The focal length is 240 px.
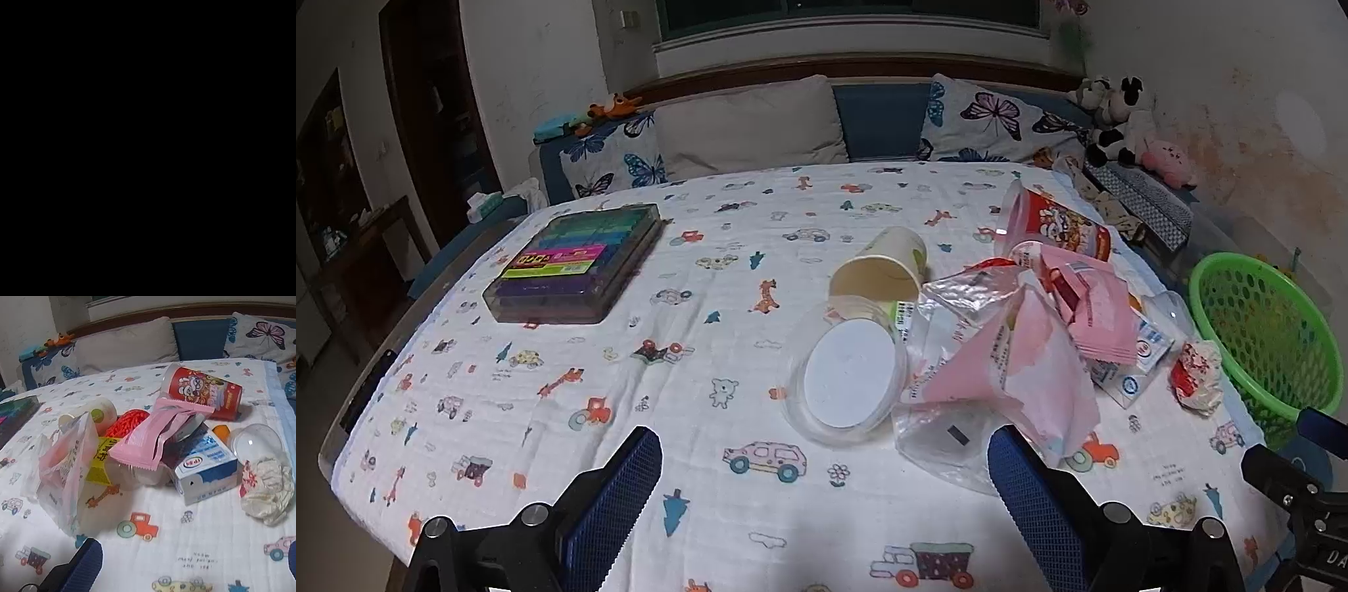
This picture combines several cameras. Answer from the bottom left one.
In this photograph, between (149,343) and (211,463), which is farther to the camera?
(149,343)

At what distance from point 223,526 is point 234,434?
0.362 ft

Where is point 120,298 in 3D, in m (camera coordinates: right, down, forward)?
(-0.312, -1.322, 1.861)

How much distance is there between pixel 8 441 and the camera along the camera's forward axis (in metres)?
0.524

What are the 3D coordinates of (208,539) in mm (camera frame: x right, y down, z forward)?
(55, 89, 203)

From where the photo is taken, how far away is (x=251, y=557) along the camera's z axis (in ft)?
0.575

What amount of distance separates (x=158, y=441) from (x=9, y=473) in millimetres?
328

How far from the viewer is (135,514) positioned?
0.249 metres

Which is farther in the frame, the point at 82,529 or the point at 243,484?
the point at 82,529

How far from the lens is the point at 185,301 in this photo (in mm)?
1741

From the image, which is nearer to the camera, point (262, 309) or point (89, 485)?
point (89, 485)

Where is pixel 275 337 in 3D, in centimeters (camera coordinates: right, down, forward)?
(63.1, -58.8, 102.3)

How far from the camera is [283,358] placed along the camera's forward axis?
3.344 feet

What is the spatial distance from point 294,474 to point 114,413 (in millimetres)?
292

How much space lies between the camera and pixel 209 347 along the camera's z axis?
1247mm

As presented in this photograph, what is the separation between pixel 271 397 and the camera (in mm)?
399

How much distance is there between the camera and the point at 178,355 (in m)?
1.311

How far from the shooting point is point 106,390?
0.590m

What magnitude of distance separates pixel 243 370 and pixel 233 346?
2.366ft

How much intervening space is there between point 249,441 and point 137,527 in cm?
15.1

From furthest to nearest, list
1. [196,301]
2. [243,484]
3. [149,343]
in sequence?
1. [196,301]
2. [149,343]
3. [243,484]

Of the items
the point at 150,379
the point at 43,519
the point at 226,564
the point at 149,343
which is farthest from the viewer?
the point at 149,343

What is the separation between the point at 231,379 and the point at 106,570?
0.456m
